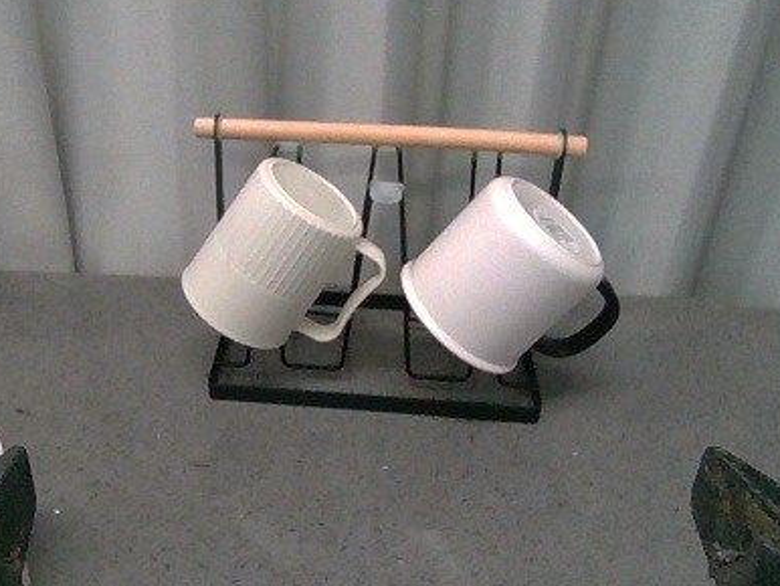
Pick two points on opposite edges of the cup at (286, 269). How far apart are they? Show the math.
True span ≈ 11.3 cm
Edge pixels: (235, 341), (340, 195)
Span in the image = √((340 − 235)² + (341 − 195)²) = 180 px
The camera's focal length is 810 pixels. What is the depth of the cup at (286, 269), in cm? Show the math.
Depth = focal length × true span ÷ span in the image = 810 × 11.3 ÷ 180 = 50.9 cm
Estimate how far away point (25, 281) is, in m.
0.699
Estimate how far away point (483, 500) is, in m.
0.477
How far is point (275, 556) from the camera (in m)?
0.440
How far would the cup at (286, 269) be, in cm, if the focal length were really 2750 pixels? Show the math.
Depth = focal length × true span ÷ span in the image = 2750 × 11.3 ÷ 180 = 172.6 cm
